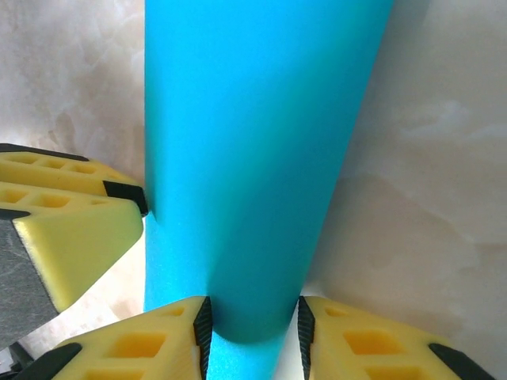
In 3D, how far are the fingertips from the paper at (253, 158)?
About 48 mm from the paper at (253, 158).
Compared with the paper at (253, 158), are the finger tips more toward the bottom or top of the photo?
The finger tips are closer to the bottom edge than the paper at (253, 158).
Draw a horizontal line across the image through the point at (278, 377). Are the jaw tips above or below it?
In the image, the jaw tips are above the point at (278, 377).
